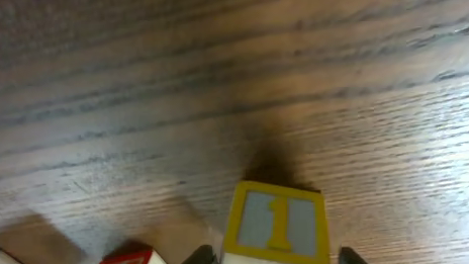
How wide does the yellow-framed block at x=313, y=261 measure in inches?
It measures about 1.1 inches.
Give me the range from the camera to the yellow-framed block at x=313, y=261. (Unit: inches)
I'd estimate 3.4 inches.
